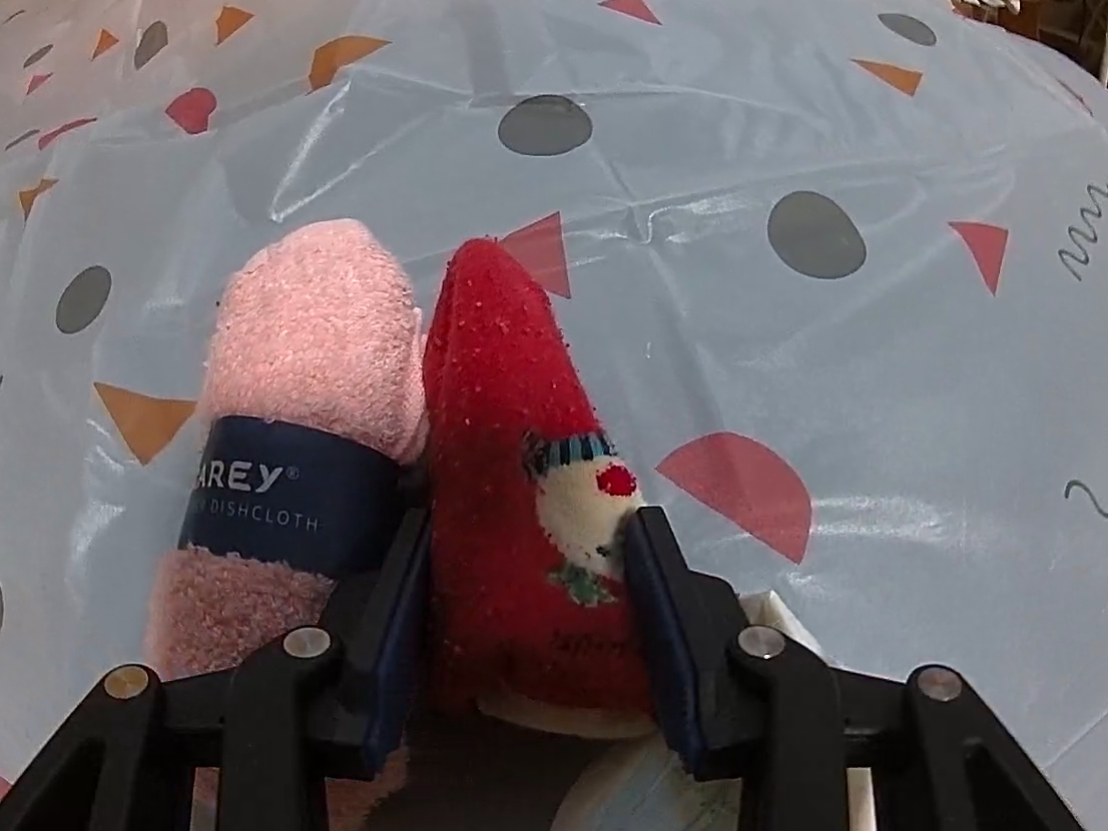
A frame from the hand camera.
- After rotating the picture a whole turn, is the pink fluffy dishcloth roll on the left or right of the red fuzzy sock @ column 536, row 496?
Options: left | right
- left
- Looking at a see-through print of this image from the printed side, is the pink fluffy dishcloth roll to the right or left of the red fuzzy sock @ column 536, row 496?
Options: left | right
- left
- Ranking the objects by how close they appear to the image's bottom edge, closest first, does the pink fluffy dishcloth roll rank above the red fuzzy sock @ column 536, row 496?
Options: yes | no
- no
- If a scanner read this picture from top to bottom, which of the pink fluffy dishcloth roll or the red fuzzy sock @ column 536, row 496 would get scanned first?
Options: the pink fluffy dishcloth roll | the red fuzzy sock
- the pink fluffy dishcloth roll
